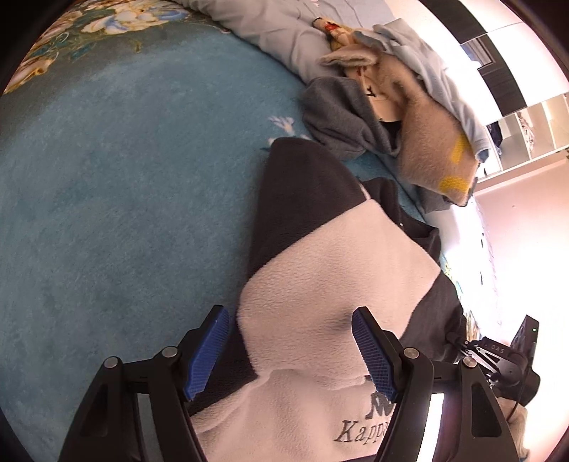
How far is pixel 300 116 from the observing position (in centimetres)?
25.9

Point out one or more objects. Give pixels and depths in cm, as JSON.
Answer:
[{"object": "teal flowered blanket", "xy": [117, 199], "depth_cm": 12.7}]

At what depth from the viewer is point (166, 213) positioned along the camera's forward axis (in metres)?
0.148

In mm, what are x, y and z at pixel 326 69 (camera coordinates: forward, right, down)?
(253, 61, -272)

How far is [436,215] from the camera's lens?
353mm

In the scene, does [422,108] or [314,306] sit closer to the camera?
[314,306]

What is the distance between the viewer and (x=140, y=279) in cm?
12.7

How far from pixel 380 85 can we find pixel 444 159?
0.419 feet

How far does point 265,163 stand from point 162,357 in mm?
195

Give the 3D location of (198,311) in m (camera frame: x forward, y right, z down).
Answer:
(0.146, -0.064, 0.048)

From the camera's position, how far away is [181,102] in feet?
0.566

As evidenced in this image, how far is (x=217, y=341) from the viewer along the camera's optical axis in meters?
0.092

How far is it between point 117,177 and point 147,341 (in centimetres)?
12.7

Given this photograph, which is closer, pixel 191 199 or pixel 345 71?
pixel 191 199

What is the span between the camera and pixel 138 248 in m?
0.131

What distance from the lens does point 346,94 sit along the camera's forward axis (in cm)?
21.7

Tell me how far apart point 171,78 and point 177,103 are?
0.050m

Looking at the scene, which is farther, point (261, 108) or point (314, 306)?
point (261, 108)
